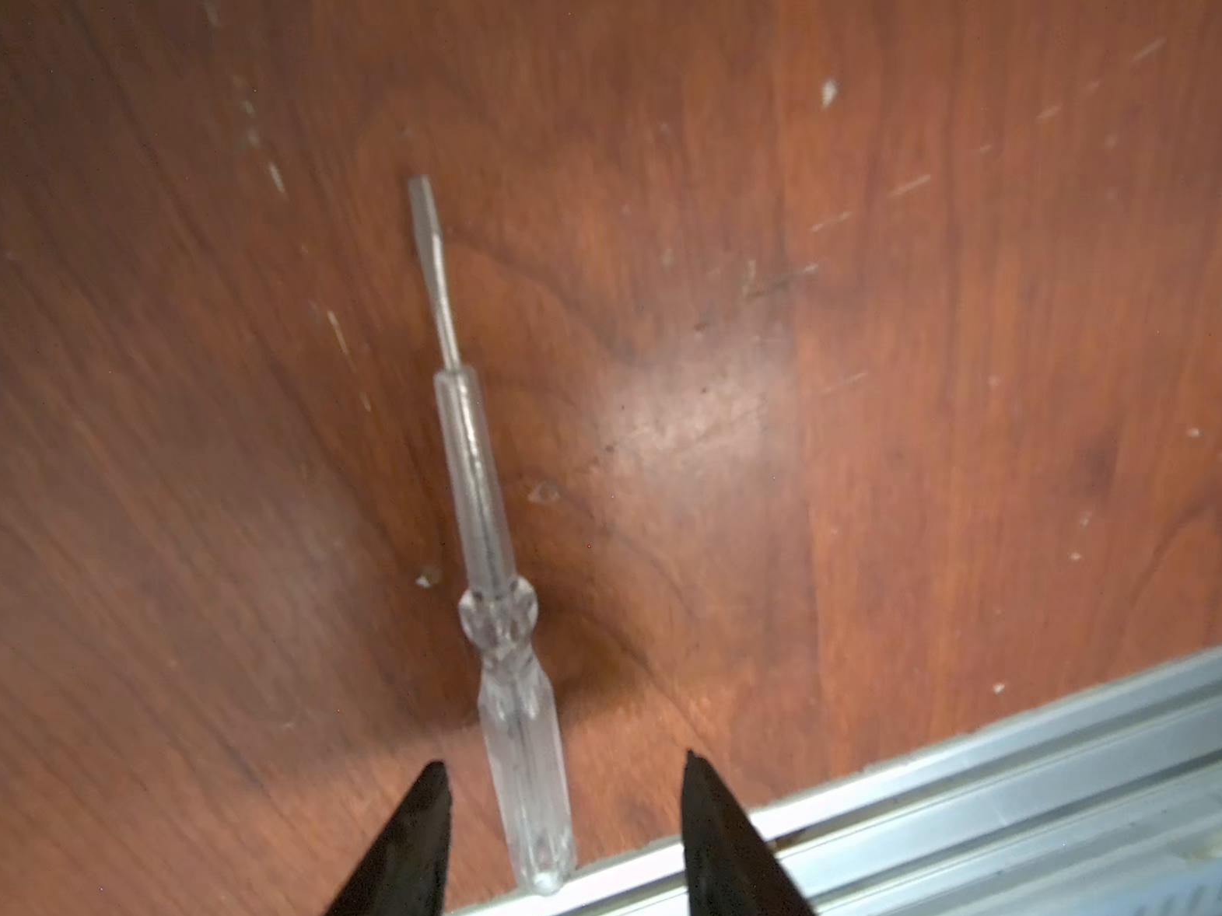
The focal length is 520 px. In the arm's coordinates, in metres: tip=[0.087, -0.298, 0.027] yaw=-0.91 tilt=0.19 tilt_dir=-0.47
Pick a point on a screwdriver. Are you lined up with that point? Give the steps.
Screwdriver: at (494, 557)
Where the gripper would land: (562, 708)
Offset right in the picture ≈ -0.012 m
Offset up in the picture ≈ 0.036 m
Picture right, in the arm's axes = (cos(yaw), sin(yaw)) = (cos(-0.91), sin(-0.91)) = (0.614, -0.790)
Picture up, in the arm's axes = (-sin(yaw), cos(yaw)) = (0.790, 0.614)
Move = offset right × picture right + offset up × picture up = -0.012 × (0.614, -0.790) + 0.036 × (0.790, 0.614) = (0.021, 0.032) m
New position = tip + move = (0.087, -0.298) + (0.021, 0.032) = (0.108, -0.266) m
Length of the move = √(0.021² + 0.032²) = 0.038 m
Lined up (within 0.02 m)? 0.038 ≥ 0.02, so no
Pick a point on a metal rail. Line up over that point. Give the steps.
Metal rail: at (1046, 775)
Where the gripper would land: (562, 708)
Offset right in the picture ≈ 0.136 m
Offset up in the picture ≈ -0.048 m
Picture right, in the arm's axes = (cos(yaw), sin(yaw)) = (cos(-0.91), sin(-0.91)) = (0.614, -0.790)
Picture up, in the arm's axes = (-sin(yaw), cos(yaw)) = (0.790, 0.614)
Move = offset right × picture right + offset up × picture up = 0.136 × (0.614, -0.790) + (-0.048) × (0.790, 0.614) = (0.046, -0.137) m
New position = tip + move = (0.087, -0.298) + (0.046, -0.137) = (0.133, -0.435) m
Length of the move = √(0.046² + (-0.137)²) = 0.145 m
Already lined up (within 0.02 m)? 0.145 ≥ 0.02, so no
